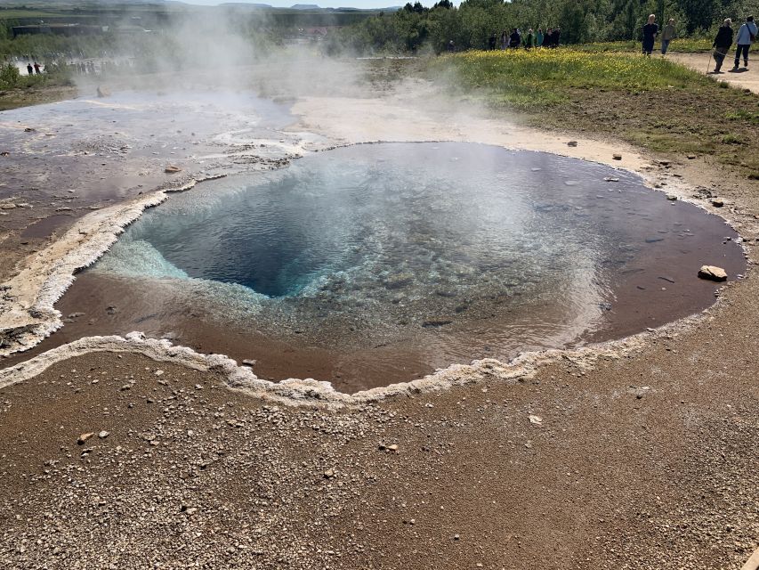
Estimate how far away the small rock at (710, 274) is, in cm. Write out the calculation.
Endpoints: (698, 270), (727, 277)
Physical span ≈ 39.4 cm
Span in the image = √((727 - 698)² + (277 - 270)²) = 30 px
Focal length ≈ 500 px
Depth = focal length × physical span / span in the image = 500 × 39.4 / 30 = 656.7 cm
